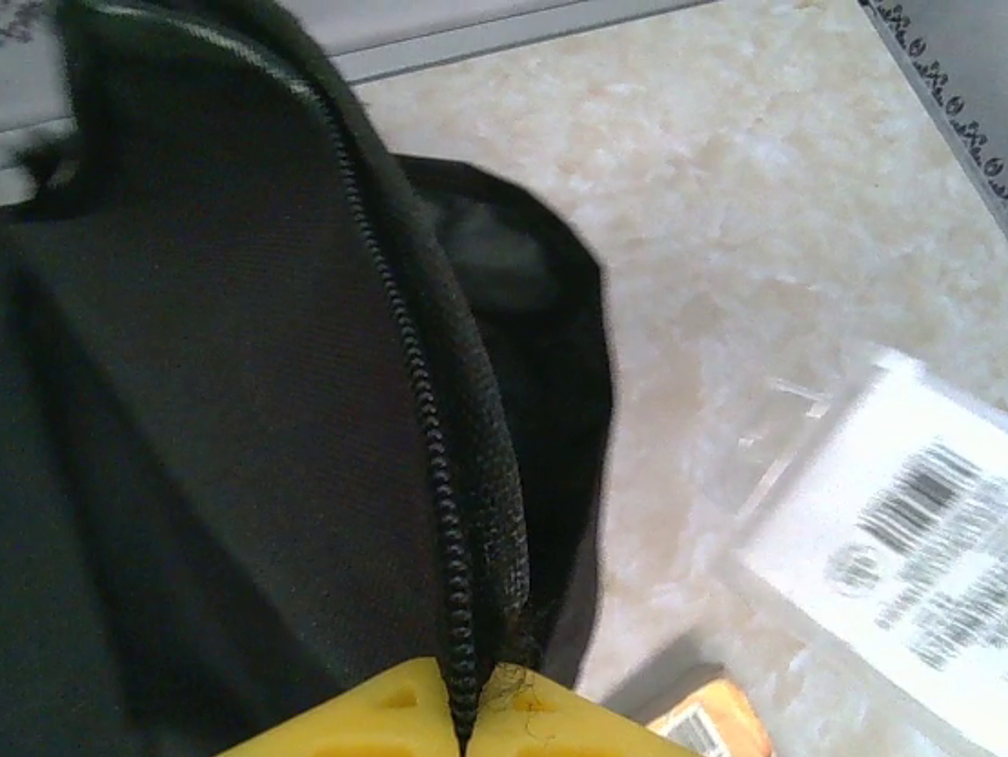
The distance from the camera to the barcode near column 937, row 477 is 19.7 centimetres.
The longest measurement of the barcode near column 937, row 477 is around 3.0 centimetres.
